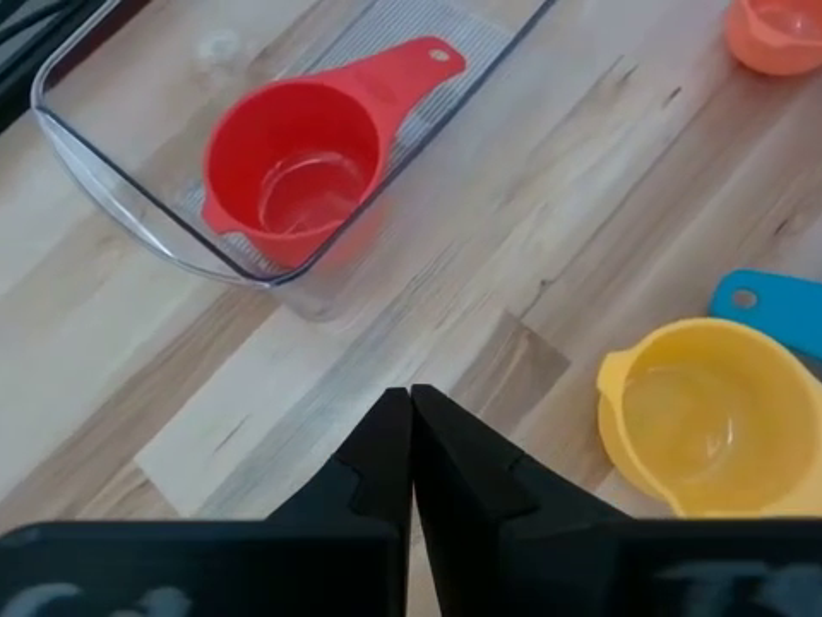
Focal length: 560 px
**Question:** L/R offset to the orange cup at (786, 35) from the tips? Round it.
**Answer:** 20 cm to the right, more or less.

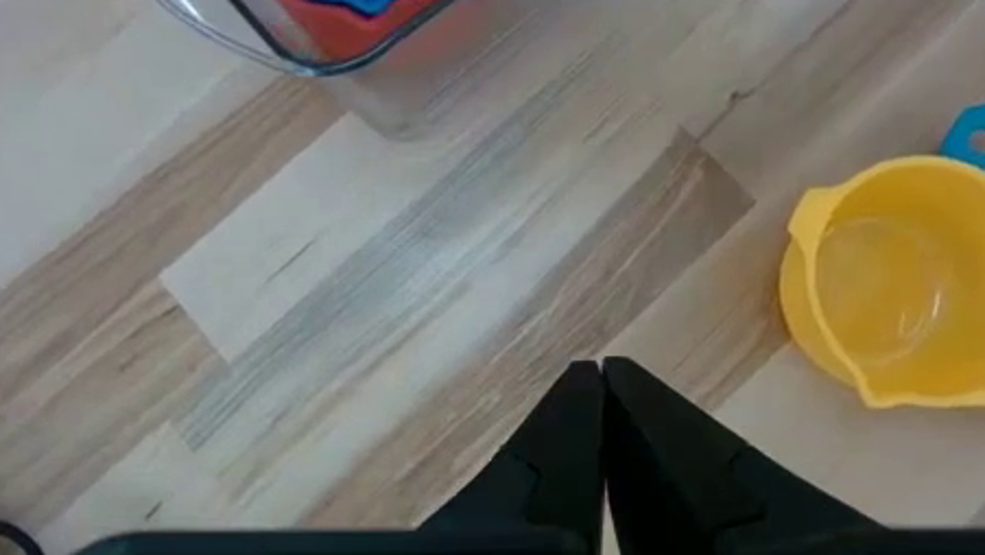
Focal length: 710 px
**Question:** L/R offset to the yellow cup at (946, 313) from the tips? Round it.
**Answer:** 14 cm to the right, more or less.

